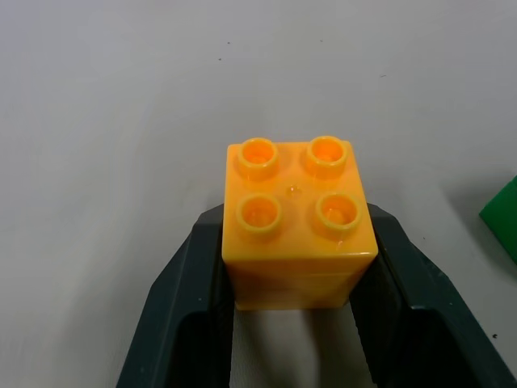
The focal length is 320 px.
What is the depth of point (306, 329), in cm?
8.4
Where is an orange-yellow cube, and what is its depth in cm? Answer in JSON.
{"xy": [300, 246], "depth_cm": 6.5}
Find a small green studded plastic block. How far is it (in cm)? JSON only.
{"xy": [498, 214], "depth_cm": 9.7}
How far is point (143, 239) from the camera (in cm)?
10.2
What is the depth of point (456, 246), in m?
0.100
